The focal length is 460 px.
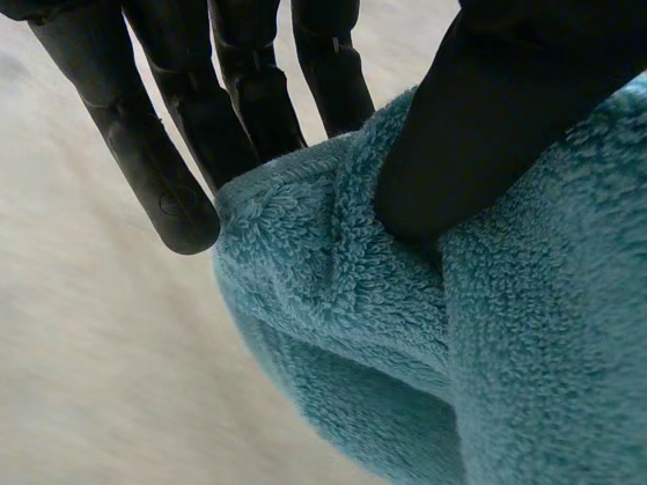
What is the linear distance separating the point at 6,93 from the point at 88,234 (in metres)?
0.290

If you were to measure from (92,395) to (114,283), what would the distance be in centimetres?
14.6

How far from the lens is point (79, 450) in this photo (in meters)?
0.506

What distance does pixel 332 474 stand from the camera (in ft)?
1.847

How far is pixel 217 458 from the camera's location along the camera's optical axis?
1.764ft

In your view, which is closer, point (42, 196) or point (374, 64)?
point (42, 196)

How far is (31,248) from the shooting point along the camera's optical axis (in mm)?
599

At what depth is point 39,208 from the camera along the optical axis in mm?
627

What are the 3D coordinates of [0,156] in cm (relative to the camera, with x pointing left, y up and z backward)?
(47.4, 12.6, -64.8)

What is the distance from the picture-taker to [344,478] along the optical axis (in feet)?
1.849

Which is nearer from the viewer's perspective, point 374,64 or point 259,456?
point 259,456

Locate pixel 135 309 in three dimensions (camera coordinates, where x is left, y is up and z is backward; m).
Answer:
(0.248, -0.089, -0.593)

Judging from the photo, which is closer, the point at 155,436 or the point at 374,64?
the point at 155,436

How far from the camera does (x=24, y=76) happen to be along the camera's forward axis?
2.351ft

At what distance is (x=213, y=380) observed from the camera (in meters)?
0.578

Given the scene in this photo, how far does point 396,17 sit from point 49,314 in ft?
3.037

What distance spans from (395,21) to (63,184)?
78.3 cm

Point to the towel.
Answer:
[493, 346]
